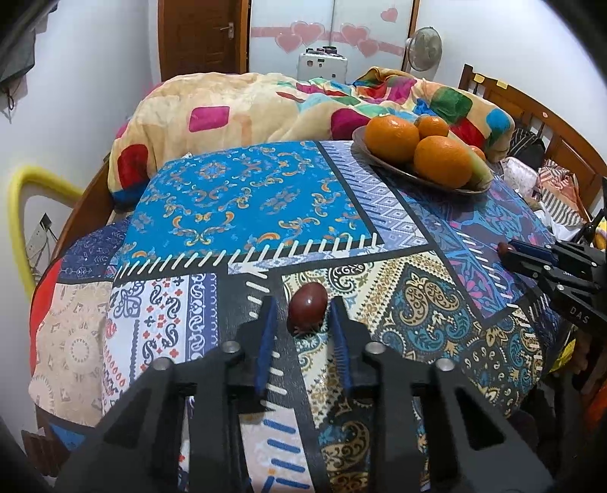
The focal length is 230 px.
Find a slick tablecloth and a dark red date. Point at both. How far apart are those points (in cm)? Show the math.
Slick tablecloth: at (242, 197), depth ≈ 19.9 cm
Dark red date: at (307, 306), depth ≈ 11.1 cm
Difference in the image plane ≈ 9.2 cm
Depth difference = 19.9 − 11.1 = 8.8 cm
Straight-line distance = √(difference in the image plane² + depth difference²) = √(9.2² + 8.8²) = 12.7 cm
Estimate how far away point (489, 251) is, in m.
0.166
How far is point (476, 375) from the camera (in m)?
0.092
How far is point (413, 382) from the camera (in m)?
0.059
